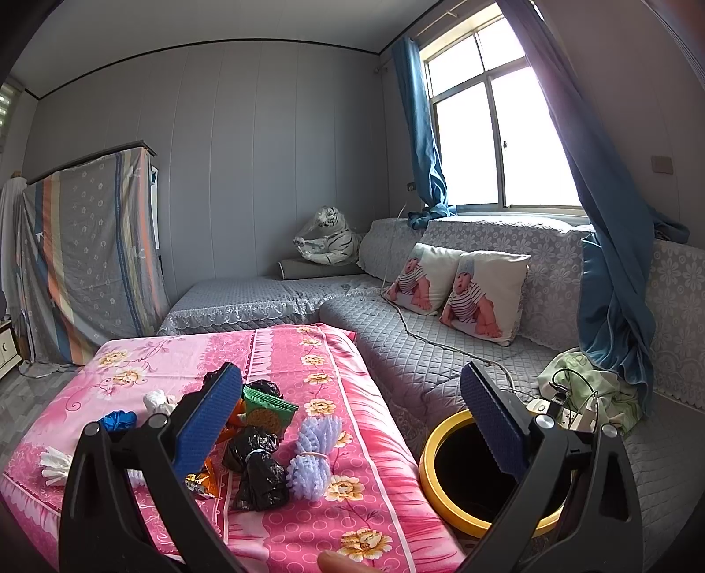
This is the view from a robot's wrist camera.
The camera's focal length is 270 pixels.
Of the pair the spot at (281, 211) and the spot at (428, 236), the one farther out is the spot at (281, 211).
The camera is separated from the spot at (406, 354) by 0.9 m.
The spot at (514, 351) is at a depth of 0.9 m.
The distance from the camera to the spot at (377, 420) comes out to 0.4 m.
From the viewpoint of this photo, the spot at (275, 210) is 2.3 m away.
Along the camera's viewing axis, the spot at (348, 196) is 2.6 m out.
